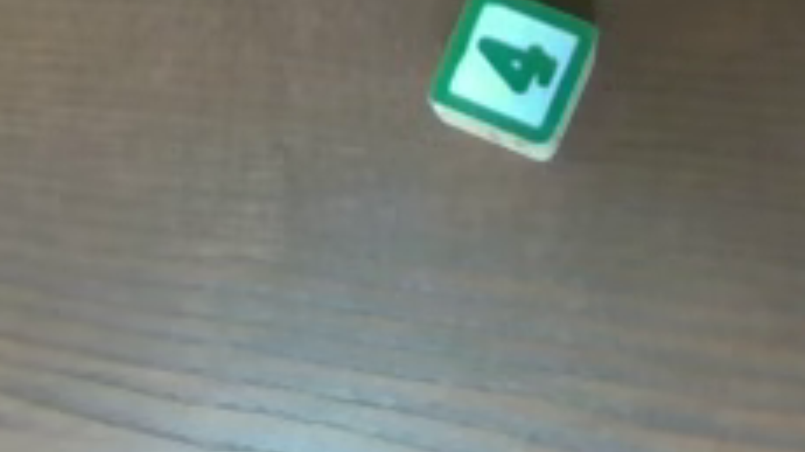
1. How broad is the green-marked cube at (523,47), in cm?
About 3.2 cm.
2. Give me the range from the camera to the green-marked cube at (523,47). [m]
About 0.252 m.
